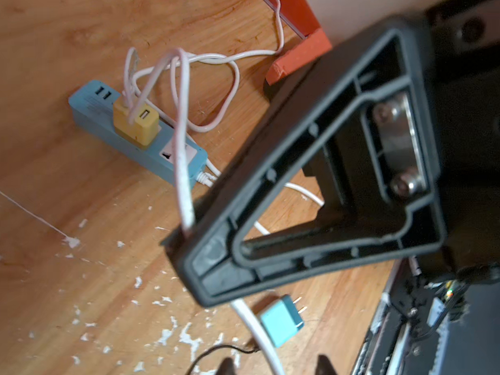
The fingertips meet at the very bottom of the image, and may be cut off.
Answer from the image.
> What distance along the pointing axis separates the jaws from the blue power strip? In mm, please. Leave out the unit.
277
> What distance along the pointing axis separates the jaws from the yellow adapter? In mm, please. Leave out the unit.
240
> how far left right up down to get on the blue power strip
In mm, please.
207 to the left and 57 up
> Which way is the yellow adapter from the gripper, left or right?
left
